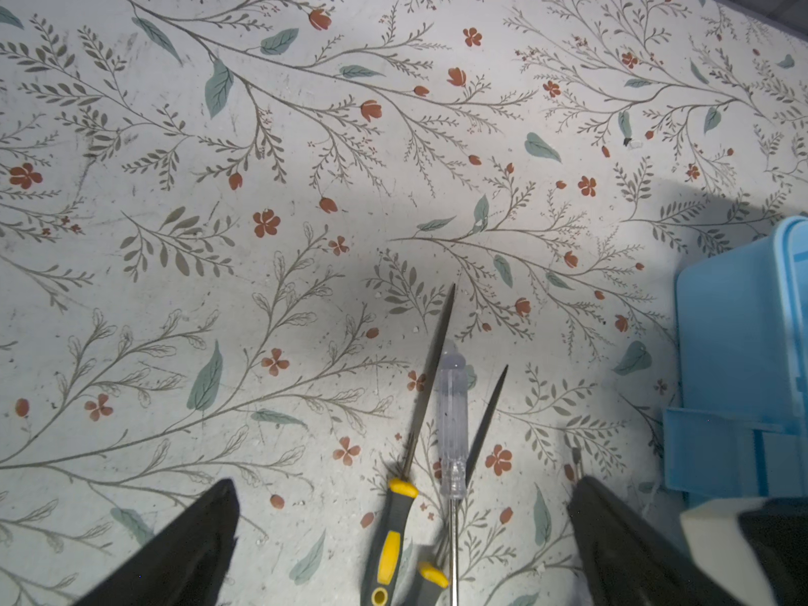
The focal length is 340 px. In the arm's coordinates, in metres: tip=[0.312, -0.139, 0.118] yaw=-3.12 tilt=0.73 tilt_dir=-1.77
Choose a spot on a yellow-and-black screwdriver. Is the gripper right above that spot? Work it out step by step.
Yellow-and-black screwdriver: at (382, 566)
Spot straight below the gripper: (366, 444)
Error right in the picture ≈ 0.009 m
Error up in the picture ≈ -0.053 m
Picture right, in the arm's axes = (cos(yaw), sin(yaw)) = (cos(-3.12), sin(-3.12)) = (-1.000, -0.022)
Picture up, in the arm's axes = (-sin(yaw), cos(yaw)) = (0.022, -1.000)
Move = error right × picture right + error up × picture up = 0.009 × (-1.000, -0.022) + (-0.053) × (0.022, -1.000) = (-0.010, 0.053) m
Goal = tip + move = (0.312, -0.139) + (-0.010, 0.053) = (0.302, -0.086) m
Length of the move = √((-0.010)² + 0.053²) = 0.054 m
Lined up (within 0.02 m)? 0.054 ≥ 0.02, so no
